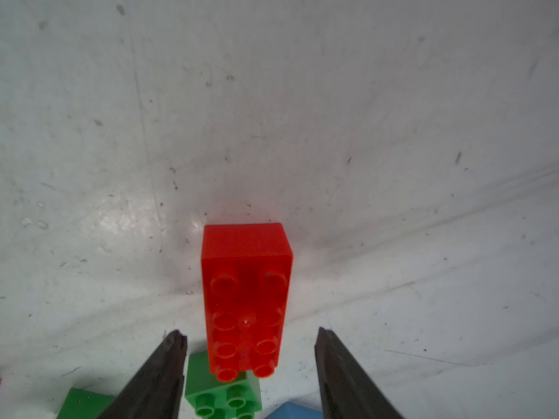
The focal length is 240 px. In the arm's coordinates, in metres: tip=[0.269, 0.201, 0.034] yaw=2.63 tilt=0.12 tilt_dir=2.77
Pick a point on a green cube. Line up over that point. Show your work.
Green cube: at (220, 400)
Going straight down, the gripper lands at: (254, 343)
Offset right in the image ≈ -0.016 m
Offset up in the image ≈ -0.045 m
Image right, in the arm's axes = (cos(yaw), sin(yaw)) = (cos(2.63), sin(2.63)) = (-0.872, 0.490)
Image up, in the arm's axes = (-sin(yaw), cos(yaw)) = (-0.490, -0.872)
Move = offset right × image right + offset up × image up = -0.016 × (-0.872, 0.490) + (-0.045) × (-0.490, -0.872) = (0.036, 0.031) m
Target = tip + move = (0.269, 0.201) + (0.036, 0.031) = (0.305, 0.232) m
Distance to move = √(0.036² + 0.031²) = 0.048 m
Lined up before moving (within 0.02 m)? 0.048 ≥ 0.02, so no
